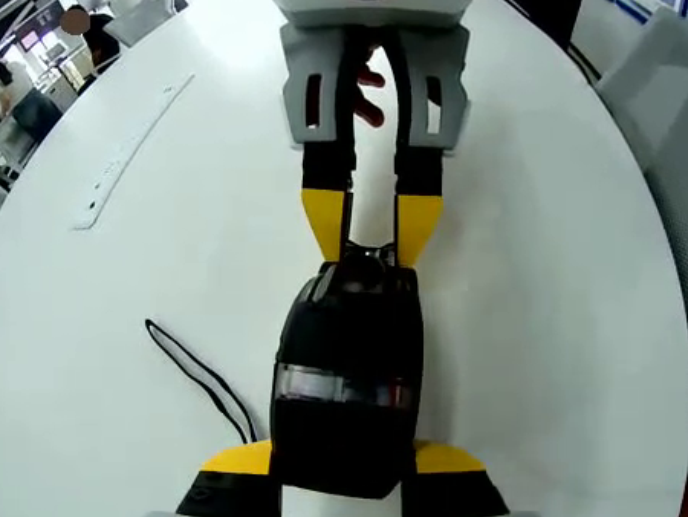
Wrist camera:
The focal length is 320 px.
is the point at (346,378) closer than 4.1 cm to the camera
no
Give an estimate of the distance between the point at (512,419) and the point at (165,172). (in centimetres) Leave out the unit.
35.8
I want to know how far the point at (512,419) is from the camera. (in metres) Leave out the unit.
0.141
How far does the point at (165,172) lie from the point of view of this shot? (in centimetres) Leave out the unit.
28.9
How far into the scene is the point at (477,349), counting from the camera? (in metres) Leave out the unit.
0.164
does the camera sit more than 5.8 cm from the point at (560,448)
yes
